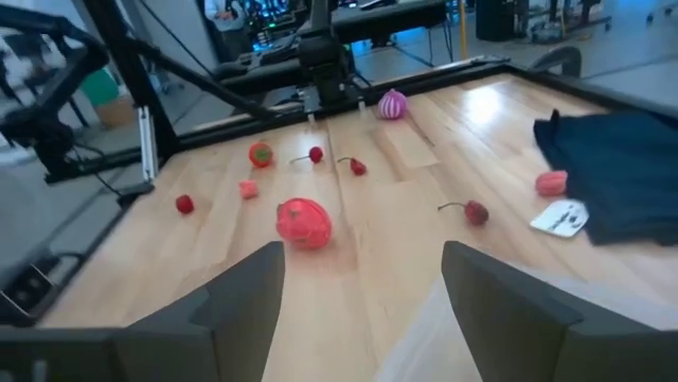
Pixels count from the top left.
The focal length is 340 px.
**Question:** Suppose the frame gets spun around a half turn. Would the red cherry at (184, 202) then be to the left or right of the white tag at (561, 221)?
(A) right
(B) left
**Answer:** (A)

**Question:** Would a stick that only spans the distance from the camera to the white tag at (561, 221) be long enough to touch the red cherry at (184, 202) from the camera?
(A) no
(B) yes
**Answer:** (A)

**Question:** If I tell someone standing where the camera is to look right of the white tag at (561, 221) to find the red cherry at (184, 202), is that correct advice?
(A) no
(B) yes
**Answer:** (A)

